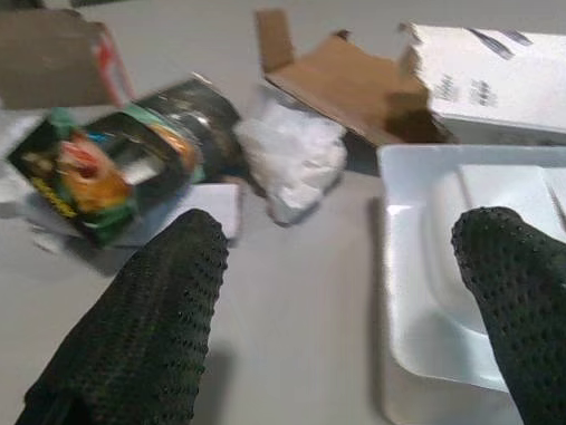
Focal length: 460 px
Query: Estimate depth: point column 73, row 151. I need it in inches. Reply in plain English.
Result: The depth is 7.1 inches.
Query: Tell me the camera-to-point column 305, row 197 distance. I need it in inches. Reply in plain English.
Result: Maybe 8.0 inches.
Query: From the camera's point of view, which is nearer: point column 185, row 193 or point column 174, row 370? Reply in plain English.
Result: Should be point column 174, row 370.
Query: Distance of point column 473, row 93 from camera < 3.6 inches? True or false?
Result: false
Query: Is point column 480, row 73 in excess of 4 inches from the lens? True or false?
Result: true
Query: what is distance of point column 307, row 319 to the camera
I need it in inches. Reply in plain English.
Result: Around 6.5 inches.
